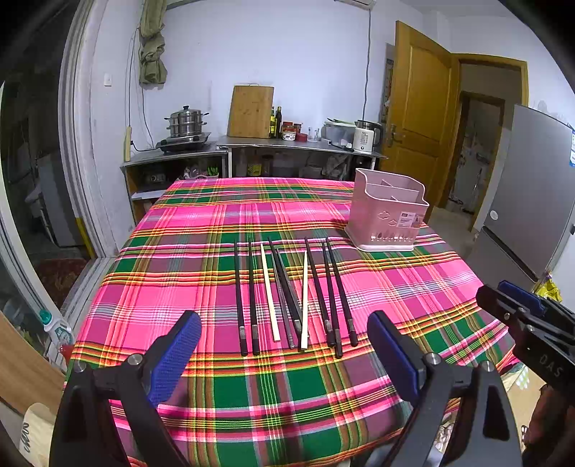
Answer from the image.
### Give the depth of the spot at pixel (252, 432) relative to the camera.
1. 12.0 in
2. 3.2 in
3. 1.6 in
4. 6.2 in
4

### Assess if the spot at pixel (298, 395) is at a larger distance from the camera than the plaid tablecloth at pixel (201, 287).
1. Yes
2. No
2

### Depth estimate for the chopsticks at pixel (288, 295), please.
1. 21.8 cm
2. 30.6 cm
2

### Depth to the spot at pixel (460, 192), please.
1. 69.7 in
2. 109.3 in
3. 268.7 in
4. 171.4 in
2

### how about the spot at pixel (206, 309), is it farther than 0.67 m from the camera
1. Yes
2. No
2

